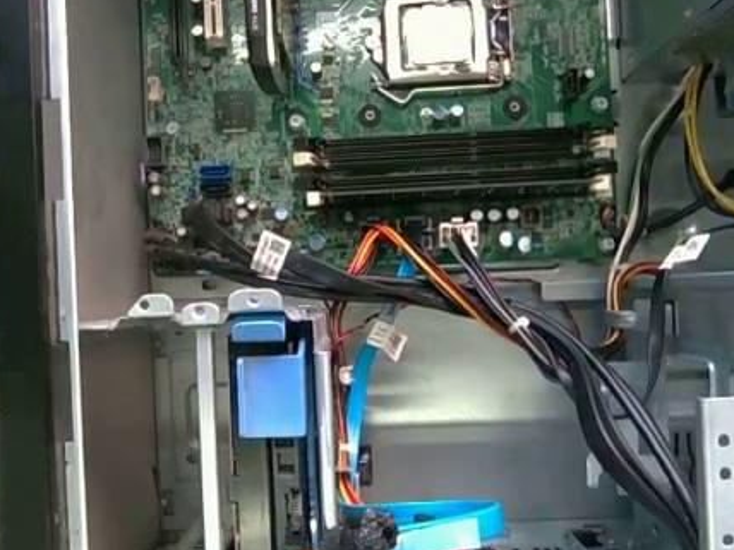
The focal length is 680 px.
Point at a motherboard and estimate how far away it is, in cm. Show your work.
Pixel: (378, 43)
Opposite edges: (146, 68), (609, 68)
Apparent size = 609 − 146 = 463 px
Real size ≈ 24.3 cm
Depth = focal length × real size / apparent size = 680 × 24.3 / 463 = 35.7 cm
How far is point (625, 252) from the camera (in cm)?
33.5
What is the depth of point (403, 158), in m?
0.347
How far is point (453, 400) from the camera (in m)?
0.370
